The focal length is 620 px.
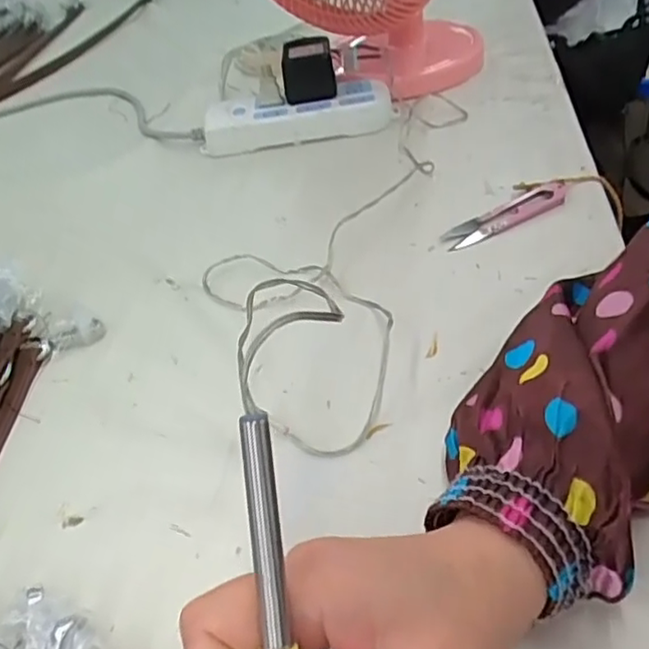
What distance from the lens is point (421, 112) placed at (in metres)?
0.595

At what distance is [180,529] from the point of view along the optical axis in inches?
11.79

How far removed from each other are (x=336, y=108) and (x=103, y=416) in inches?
14.92

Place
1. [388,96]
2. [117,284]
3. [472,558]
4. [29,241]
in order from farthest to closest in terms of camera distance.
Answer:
[388,96], [29,241], [117,284], [472,558]

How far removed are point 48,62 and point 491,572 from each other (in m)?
0.971

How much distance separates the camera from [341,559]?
7.54 inches

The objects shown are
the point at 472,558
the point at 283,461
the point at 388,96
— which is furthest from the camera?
the point at 388,96

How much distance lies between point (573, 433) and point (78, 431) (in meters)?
0.271

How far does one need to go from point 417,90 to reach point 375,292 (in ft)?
1.049

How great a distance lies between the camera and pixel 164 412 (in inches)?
14.05

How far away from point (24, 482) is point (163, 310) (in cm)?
14.6

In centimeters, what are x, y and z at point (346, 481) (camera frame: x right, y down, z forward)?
(1.1, 8.0, 31.3)

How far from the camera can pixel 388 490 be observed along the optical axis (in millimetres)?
306

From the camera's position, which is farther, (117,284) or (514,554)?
(117,284)

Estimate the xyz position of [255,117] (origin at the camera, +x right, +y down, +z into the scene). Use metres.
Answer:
(-0.068, -0.204, 0.610)

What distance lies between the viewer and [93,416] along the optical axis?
36.9cm

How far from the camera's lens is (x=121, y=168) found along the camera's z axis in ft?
2.067

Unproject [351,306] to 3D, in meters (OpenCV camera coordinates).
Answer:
(0.018, -0.012, 0.415)

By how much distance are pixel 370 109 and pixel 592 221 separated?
0.821 ft

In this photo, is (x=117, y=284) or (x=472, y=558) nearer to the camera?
(x=472, y=558)

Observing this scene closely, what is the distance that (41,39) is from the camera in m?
1.027

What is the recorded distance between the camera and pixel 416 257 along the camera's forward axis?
1.437 ft
